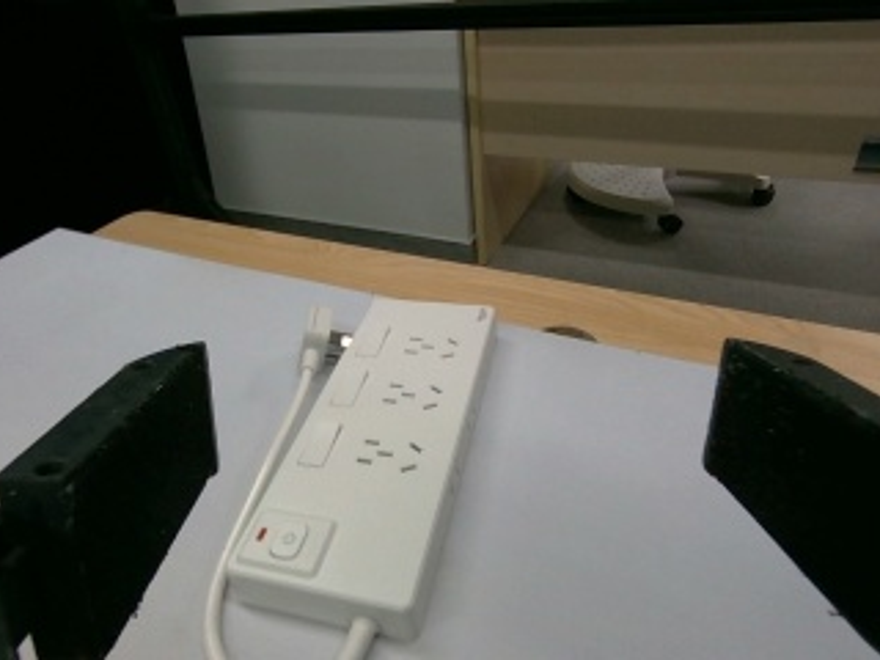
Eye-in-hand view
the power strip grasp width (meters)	0.087
